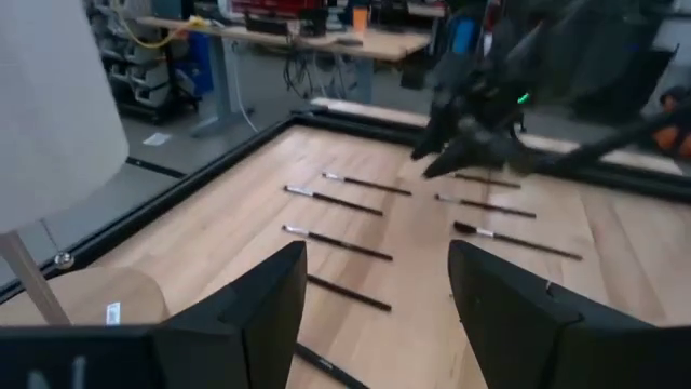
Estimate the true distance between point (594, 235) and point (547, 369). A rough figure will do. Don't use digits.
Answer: Forty-eight centimetres.
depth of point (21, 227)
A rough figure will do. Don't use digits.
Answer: Sixteen centimetres.
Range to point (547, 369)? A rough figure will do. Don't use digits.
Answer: Six centimetres.
